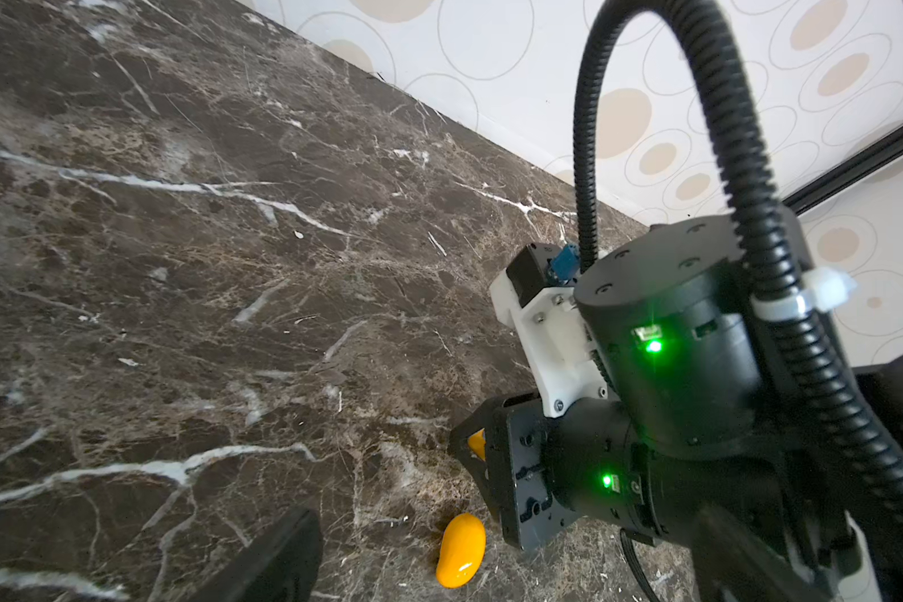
Which way must you shift to be aligned with the loose kumquats at 462,550: left or right?
a) right b) left
-> b
Find the gripper-frame vertical offset from the pointing axis to the loose kumquats at 462,550.
a) down 13.8 cm b) up 13.8 cm
-> a
Distance from the jaw tips to the loose kumquats at 462,550 along the approach axis?
a) 34.7 cm b) 17.3 cm c) 8.6 cm d) 69.5 cm
-> c
